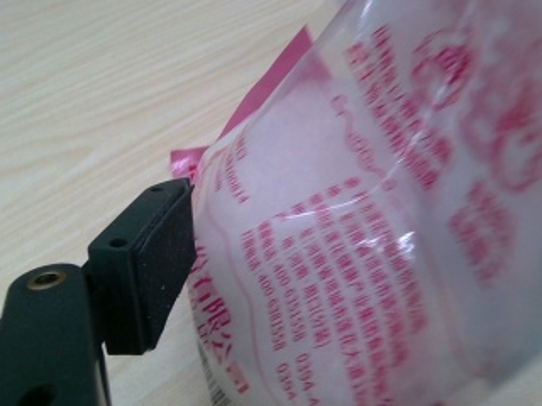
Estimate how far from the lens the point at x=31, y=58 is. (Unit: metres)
Close to 0.261 m.

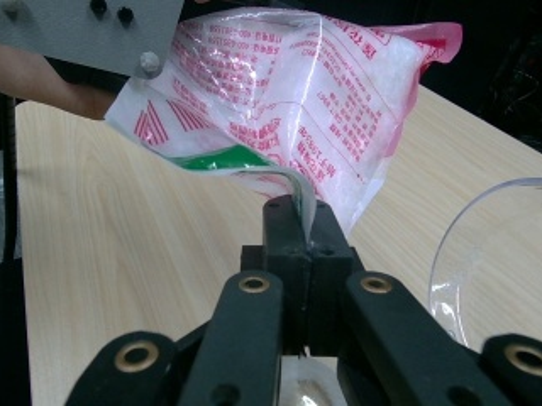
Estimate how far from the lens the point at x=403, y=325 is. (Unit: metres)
Close to 0.061 m.

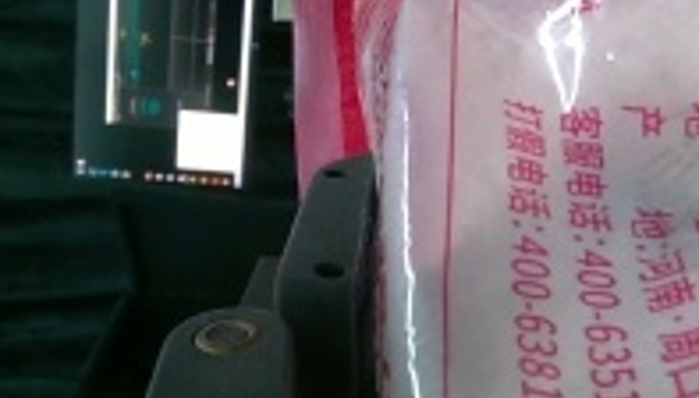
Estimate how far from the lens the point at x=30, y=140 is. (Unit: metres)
Close to 2.019 m.

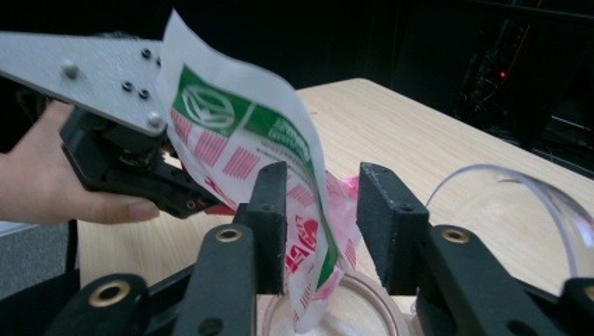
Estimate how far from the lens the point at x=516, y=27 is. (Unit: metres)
Close to 1.661 m.

